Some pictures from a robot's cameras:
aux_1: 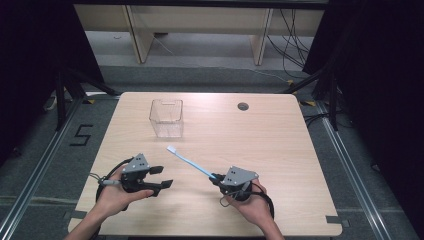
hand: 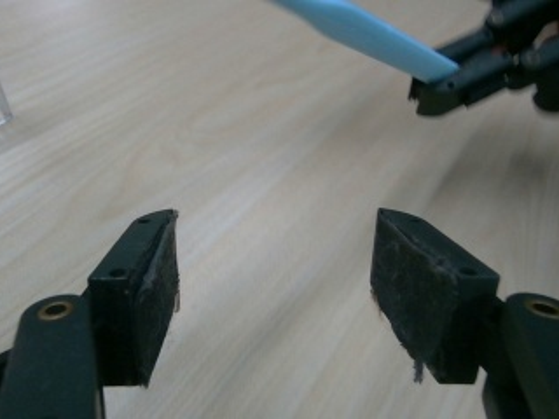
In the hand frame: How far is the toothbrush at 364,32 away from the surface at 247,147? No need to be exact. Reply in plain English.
Estimated: 5 inches.

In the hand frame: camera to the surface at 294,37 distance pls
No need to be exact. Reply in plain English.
Around 14 inches.

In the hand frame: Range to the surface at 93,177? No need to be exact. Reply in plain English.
Around 8 inches.

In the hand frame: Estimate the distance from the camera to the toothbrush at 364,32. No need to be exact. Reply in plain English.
That's 6 inches.

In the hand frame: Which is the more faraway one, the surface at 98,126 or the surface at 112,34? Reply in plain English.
The surface at 112,34 is further.

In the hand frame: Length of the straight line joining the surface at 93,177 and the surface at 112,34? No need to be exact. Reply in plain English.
I get 6 inches.

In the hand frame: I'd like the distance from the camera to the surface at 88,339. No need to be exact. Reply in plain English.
The camera is 2 inches from the surface at 88,339.

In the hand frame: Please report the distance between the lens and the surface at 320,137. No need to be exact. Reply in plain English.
Around 11 inches.

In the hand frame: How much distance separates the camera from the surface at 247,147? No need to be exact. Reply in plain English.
It's 10 inches away.

